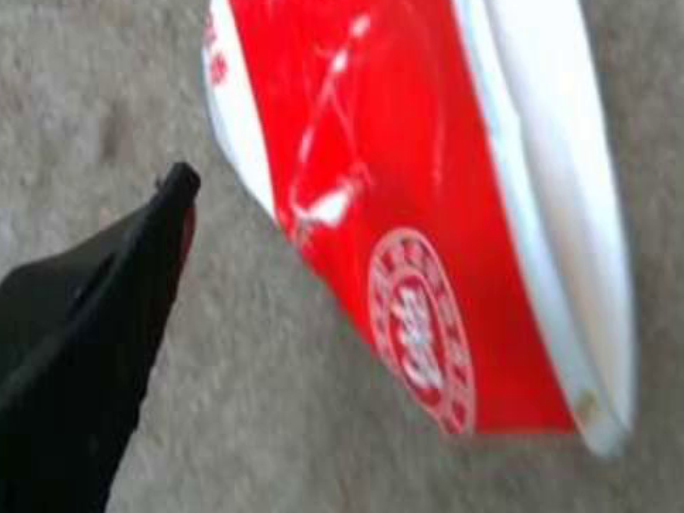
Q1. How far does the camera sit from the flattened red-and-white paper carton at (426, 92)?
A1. 12.6 cm.

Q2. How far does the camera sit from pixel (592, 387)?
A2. 10.2 cm.

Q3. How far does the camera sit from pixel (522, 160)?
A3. 10.2 cm.

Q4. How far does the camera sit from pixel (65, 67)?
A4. 20.1 cm.

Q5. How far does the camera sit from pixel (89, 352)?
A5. 9.5 cm.

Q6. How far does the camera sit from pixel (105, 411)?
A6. 9.9 cm.

